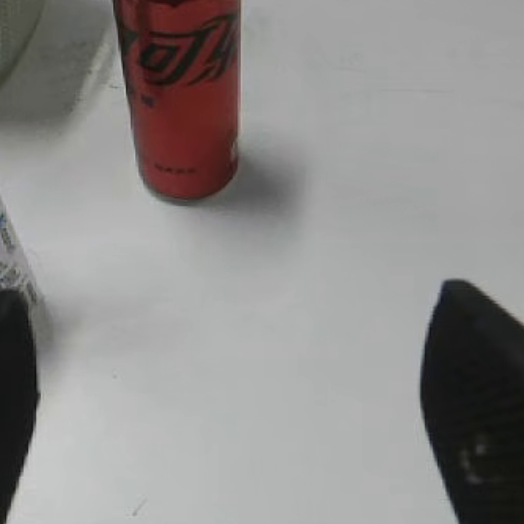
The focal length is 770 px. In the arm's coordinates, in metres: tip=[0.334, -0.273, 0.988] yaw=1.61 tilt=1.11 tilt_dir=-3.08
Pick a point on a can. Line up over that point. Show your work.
Can: at (180, 52)
Where the gripper would land: below the image
Offset right in the image ≈ -0.022 m
Offset up in the image ≈ 0.188 m
Image right, in the arm's axes = (cos(yaw), sin(yaw)) = (cos(1.61), sin(1.61)) = (-0.039, 0.999)
Image up, in the arm's axes = (-sin(yaw), cos(yaw)) = (-0.999, -0.039)
Move = offset right × image right + offset up × image up = -0.022 × (-0.039, 0.999) + 0.188 × (-0.999, -0.039) = (-0.187, -0.029) m
New position = tip + move = (0.334, -0.273) + (-0.187, -0.029) = (0.147, -0.302) m
Length of the move = √((-0.187)² + (-0.029)²) = 0.189 m
Lined up already (within 0.02 m)? 0.189 ≥ 0.02, so no
